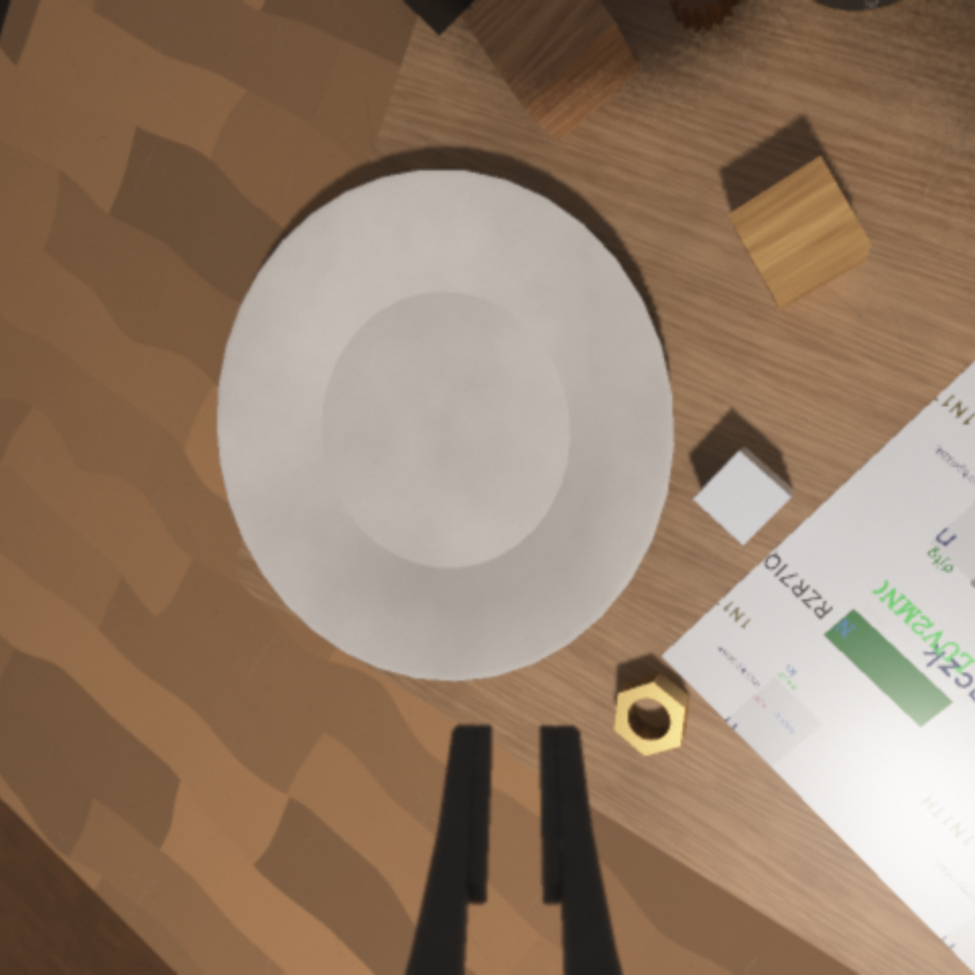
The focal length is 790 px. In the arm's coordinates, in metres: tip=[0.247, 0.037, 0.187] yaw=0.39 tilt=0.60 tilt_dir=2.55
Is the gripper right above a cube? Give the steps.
Cube: pixel (744, 494)
Spot straight below the gripper: (717, 516)
Gap right in the image ~ 0.010 m
Gap up in the image ~ 0.008 m
Image right, in the arm's axes = (cos(yaw), sin(yaw)) = (cos(0.39), sin(0.39)) = (0.925, 0.380)
Image up, in the arm's axes = (-sin(yaw), cos(yaw)) = (-0.380, 0.925)
Move = gap right * image right + gap up * image up = 0.010 * (0.925, 0.380) + 0.008 * (-0.380, 0.925) = (0.006, 0.011) m
Target = tip + move = (0.247, 0.037) + (0.006, 0.011) = (0.253, 0.048) m
Length of the move = sqrt(0.006**2 + 0.011**2) = 0.013 m
Lined up (within 0.02 m)? 0.013 < 0.02, so yes
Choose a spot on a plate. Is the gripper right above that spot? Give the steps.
Plate: pixel (445, 425)
Spot straight below the gripper: (717, 516)
Gap right in the image ~ -0.114 m
Gap up in the image ~ 0.030 m
Image right, in the arm's axes = (cos(yaw), sin(yaw)) = (cos(0.39), sin(0.39)) = (0.925, 0.380)
Image up, in the arm's axes = (-sin(yaw), cos(yaw)) = (-0.380, 0.925)
Move = gap right * image right + gap up * image up = -0.114 * (0.925, 0.380) + 0.030 * (-0.380, 0.925) = (-0.117, -0.016) m
Target = tip + move = (0.247, 0.037) + (-0.117, -0.016) = (0.130, 0.021) m
Length of the move = sqrt((-0.117)**2 + (-0.016)**2) = 0.118 m
Lined up (within 0.02 m)? 0.118 >= 0.02, so no
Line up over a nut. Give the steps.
Nut: pixel (638, 728)
Spot straight below the gripper: (717, 516)
Gap right in the image ~ -0.029 m
Gap up in the image ~ -0.088 m
Image right, in the arm's axes = (cos(yaw), sin(yaw)) = (cos(0.39), sin(0.39)) = (0.925, 0.380)
Image up, in the arm's axes = (-sin(yaw), cos(yaw)) = (-0.380, 0.925)
Move = gap right * image right + gap up * image up = -0.029 * (0.925, 0.380) + (-0.088) * (-0.380, 0.925) = (0.007, -0.092) m
Target = tip + move = (0.247, 0.037) + (0.007, -0.092) = (0.254, -0.055) m
Length of the move = sqrt(0.007**2 + (-0.092)**2) = 0.092 m
Lined up to begin with (within 0.02 m)? 0.092 >= 0.02, so no
